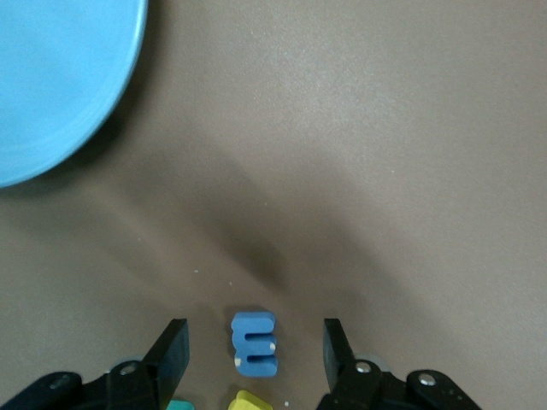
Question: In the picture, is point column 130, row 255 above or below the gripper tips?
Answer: Point column 130, row 255 appears above the gripper tips in the picture.

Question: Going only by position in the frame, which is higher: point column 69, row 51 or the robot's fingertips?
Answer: In the frame, point column 69, row 51 appears higher than the robot's fingertips.

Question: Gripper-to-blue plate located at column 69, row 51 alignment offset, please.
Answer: Adjust 3.6 in left and 5.5 in up.

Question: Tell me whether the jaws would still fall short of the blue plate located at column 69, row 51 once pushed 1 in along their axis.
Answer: Nope

